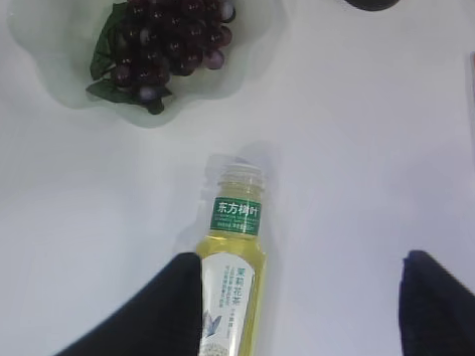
### How far laterally do the gripper fingers have to travel to be aligned with the bottle at [229, 293]?
left by 52 millimetres

### Depth of the bottle at [229, 293] from the viewer?
about 380 millimetres

### need the TCP aimed at the bottle at [229, 293], camera frame up or down?
down

